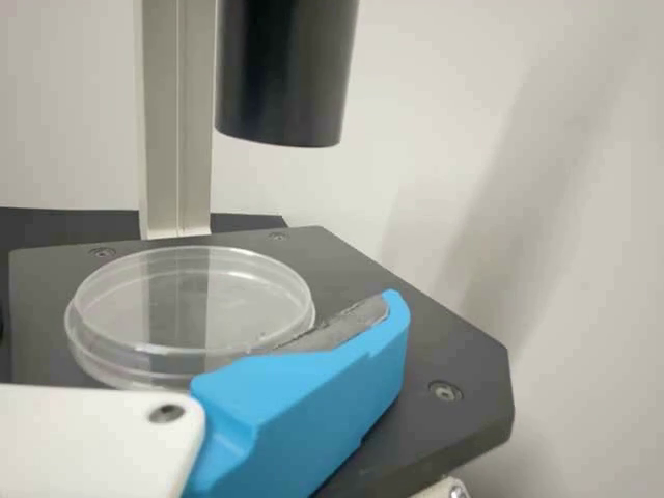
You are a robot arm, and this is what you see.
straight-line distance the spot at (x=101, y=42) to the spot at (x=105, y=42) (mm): 5
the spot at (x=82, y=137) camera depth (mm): 703
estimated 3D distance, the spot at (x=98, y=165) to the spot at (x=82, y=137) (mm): 46
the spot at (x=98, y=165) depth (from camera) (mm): 721
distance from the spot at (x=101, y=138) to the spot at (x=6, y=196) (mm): 161
